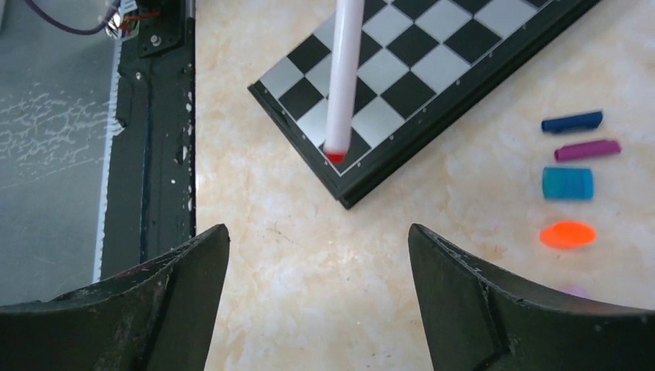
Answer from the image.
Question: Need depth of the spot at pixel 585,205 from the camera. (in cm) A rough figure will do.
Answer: 26 centimetres

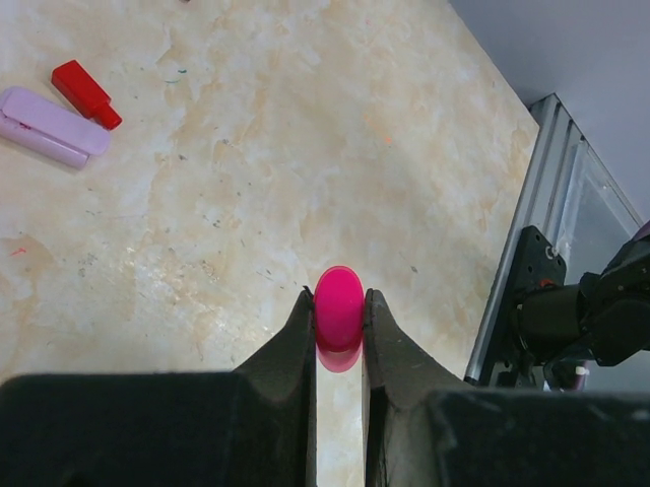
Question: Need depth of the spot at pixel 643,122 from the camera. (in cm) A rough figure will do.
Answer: 51 centimetres

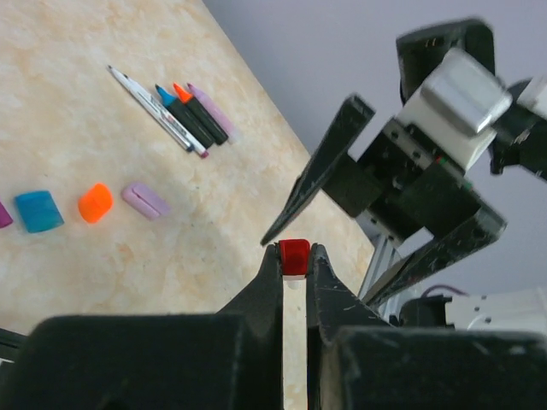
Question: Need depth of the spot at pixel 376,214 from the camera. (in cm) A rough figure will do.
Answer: 30 centimetres

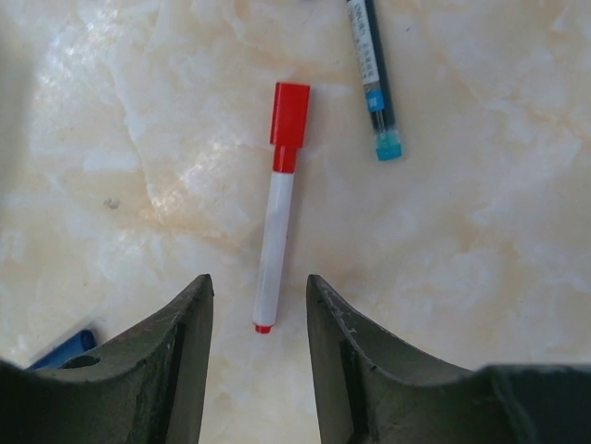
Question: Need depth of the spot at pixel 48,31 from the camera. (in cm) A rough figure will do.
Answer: 16 centimetres

